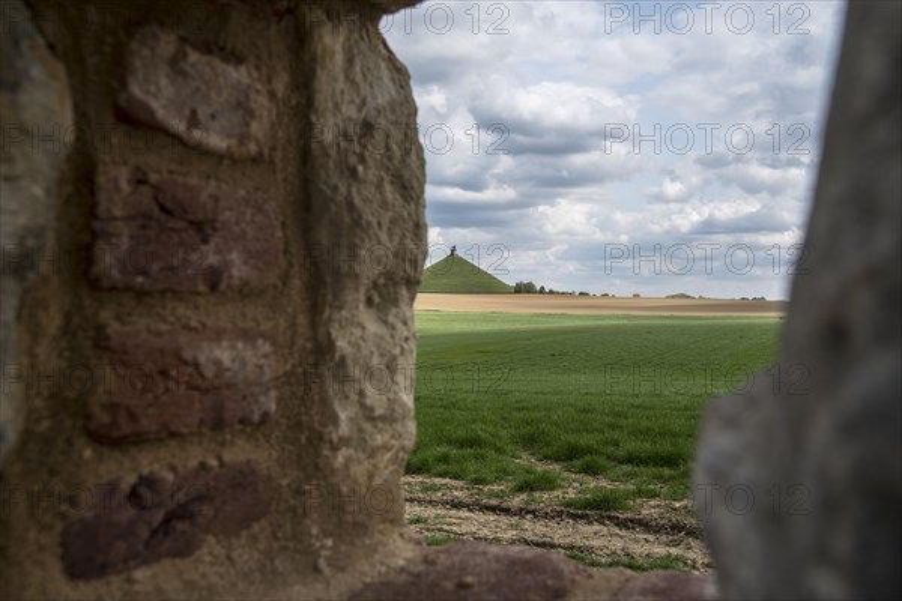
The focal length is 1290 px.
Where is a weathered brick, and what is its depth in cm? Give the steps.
Location: (161, 517)
Edge pixels: (62, 549), (271, 481)
Size in the image = √((271 - 62)² + (549 - 481)²) = 220 px
True size ≈ 12.0 cm
Distance = focal length × true size / size in the image = 1290 × 12.0 / 220 = 70.4 cm
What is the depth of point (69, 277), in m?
0.690
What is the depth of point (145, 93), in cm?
70.0
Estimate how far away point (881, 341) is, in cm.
55.6
